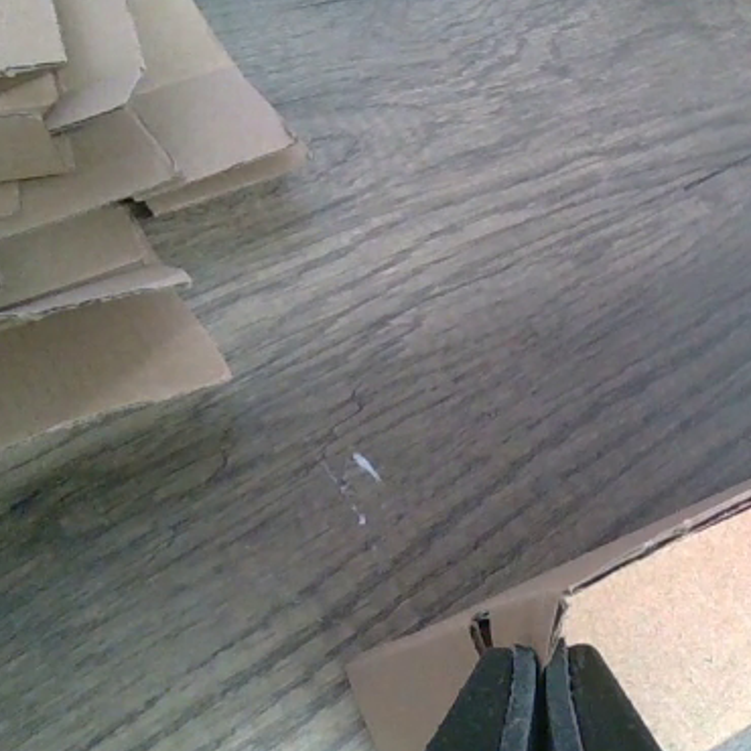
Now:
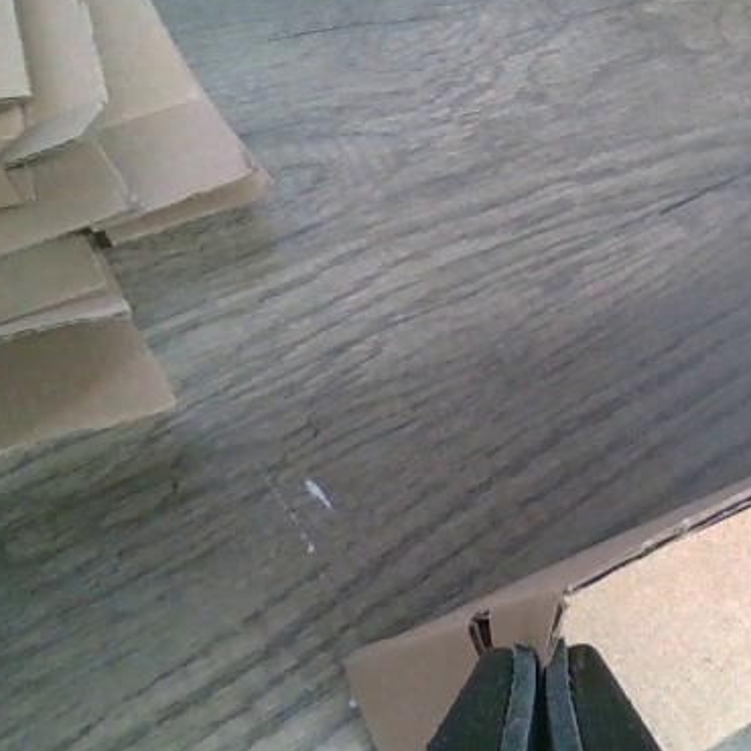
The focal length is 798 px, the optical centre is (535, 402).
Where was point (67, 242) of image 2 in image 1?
[108, 212]
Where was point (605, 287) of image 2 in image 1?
[635, 261]
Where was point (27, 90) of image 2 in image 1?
[63, 55]
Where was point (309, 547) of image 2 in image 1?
[360, 519]
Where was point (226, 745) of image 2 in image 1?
[289, 715]
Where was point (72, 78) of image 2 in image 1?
[107, 43]
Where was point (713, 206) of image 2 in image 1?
[734, 182]
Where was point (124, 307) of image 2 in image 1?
[184, 277]
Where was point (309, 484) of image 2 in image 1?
[357, 456]
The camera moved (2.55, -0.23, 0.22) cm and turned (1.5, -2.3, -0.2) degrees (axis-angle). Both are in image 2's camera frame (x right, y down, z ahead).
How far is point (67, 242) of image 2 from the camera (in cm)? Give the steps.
In image 1: (108, 212)
Lens distortion: small
Corrected for the turn = (108, 212) rotated by (-1.5, 2.3, 0.2) degrees = (151, 236)
Parallax in x = 151 − 67 = 84 px
Pixels from centre = 151 − 535 = -384 px
Depth = (focal length × move right − pixels from centre × move ahead) / parallax = (798 × 2.55 − (-384) × 0.22) / 84 = (2034.9 − (-84.48)) / 84 = 2119.38 / 84 = 25.2 cm
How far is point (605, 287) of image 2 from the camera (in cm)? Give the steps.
In image 1: (635, 261)
Lens distortion: small
Corrected for the turn = (635, 261) rotated by (-1.5, 2.3, 0.2) degrees = (668, 282)
Parallax in x = 668 − 605 = 63 px
Pixels from centre = 668 − 535 = 133 px
Depth = (focal length × move right − pixels from centre × move ahead) / parallax = (798 × 2.55 − 133 × 0.22) / 63 = (2034.9 − 29.26) / 63 = 2005.64 / 63 = 31.8 cm
